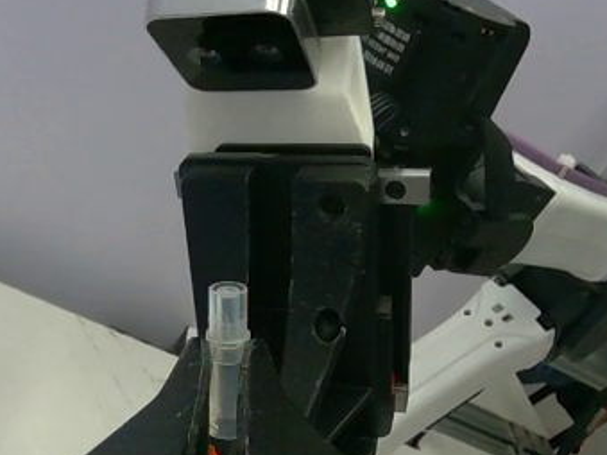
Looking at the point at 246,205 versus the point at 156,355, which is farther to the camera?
the point at 156,355

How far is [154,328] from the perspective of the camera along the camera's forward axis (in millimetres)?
793

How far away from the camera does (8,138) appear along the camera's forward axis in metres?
0.676

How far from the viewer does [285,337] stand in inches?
7.71

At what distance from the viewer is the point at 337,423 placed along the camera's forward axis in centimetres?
21.1

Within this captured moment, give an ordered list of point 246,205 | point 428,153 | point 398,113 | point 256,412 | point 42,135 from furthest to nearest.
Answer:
1. point 42,135
2. point 428,153
3. point 398,113
4. point 246,205
5. point 256,412

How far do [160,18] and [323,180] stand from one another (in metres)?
0.060

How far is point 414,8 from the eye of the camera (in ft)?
0.831

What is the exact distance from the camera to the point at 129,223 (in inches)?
28.81

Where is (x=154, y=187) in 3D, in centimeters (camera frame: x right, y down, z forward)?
(-15.4, -4.1, 71.7)

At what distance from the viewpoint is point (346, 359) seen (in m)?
0.220

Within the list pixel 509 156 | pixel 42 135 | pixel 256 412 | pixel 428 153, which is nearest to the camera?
pixel 256 412

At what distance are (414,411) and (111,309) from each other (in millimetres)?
397

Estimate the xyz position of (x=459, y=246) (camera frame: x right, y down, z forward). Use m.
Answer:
(0.070, 0.009, 0.320)

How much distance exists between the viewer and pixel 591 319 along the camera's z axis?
511 mm

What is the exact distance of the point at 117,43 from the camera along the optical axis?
65.0 centimetres

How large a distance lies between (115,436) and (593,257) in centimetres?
42.6

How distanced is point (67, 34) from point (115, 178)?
146 millimetres

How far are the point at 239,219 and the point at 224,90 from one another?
0.040 m

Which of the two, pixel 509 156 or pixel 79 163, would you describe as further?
pixel 79 163

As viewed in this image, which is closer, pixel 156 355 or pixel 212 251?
pixel 212 251

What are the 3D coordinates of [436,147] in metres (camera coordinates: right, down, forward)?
(0.053, -0.031, 0.285)

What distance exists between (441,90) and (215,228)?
11.2 cm
